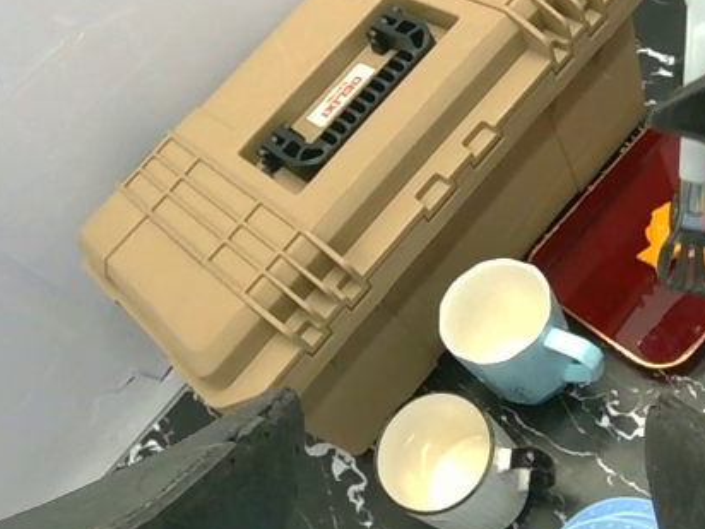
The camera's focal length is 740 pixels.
the point at x=633, y=324 depth from viewpoint (centimetres) ... 56.1
sensor-to-point at x=202, y=266 distance (centimetres) ... 50.8
the point at x=531, y=261 z distance from camera (centimetres) ... 63.2
the point at x=580, y=476 z distance from camera (centimetres) ... 52.6
lens-to-point at x=260, y=279 distance (centimetres) ... 47.6
